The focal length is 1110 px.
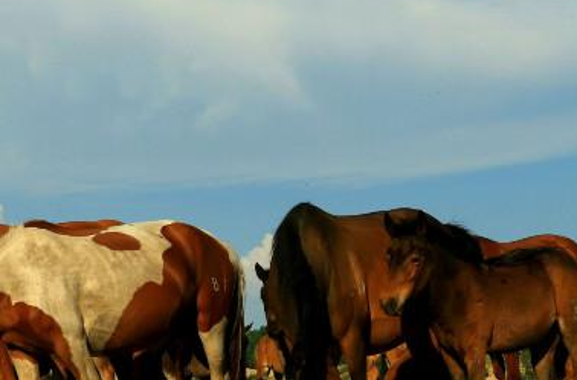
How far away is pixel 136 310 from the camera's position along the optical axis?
10.3 metres

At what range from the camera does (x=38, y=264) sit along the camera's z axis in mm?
9888

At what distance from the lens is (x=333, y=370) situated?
917cm

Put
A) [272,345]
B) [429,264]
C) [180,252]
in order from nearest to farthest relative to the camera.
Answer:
1. [429,264]
2. [180,252]
3. [272,345]

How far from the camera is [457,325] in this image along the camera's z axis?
30.4ft

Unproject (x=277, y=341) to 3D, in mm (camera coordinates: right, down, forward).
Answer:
(-97, 1283, 9375)

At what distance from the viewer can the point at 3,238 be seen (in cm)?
1020

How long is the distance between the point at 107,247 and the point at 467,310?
3452mm

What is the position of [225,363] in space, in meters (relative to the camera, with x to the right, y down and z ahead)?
(-0.64, 1.75, 11.11)

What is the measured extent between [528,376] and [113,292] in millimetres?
13099

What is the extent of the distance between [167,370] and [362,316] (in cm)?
879

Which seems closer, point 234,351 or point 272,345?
point 234,351

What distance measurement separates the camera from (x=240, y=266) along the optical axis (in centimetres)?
1175

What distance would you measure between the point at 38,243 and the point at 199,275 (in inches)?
66.9

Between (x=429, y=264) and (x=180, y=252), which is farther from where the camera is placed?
(x=180, y=252)

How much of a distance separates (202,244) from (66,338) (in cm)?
194

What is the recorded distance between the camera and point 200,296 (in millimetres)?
10992

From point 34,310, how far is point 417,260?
342 centimetres

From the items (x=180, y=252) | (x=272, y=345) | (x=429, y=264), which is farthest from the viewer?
(x=272, y=345)

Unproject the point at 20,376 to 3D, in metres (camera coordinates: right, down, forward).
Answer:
(-2.45, 1.70, 10.10)

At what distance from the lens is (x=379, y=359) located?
20.8 m

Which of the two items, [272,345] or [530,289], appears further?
[272,345]

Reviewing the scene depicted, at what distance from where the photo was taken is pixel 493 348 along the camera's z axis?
951 cm
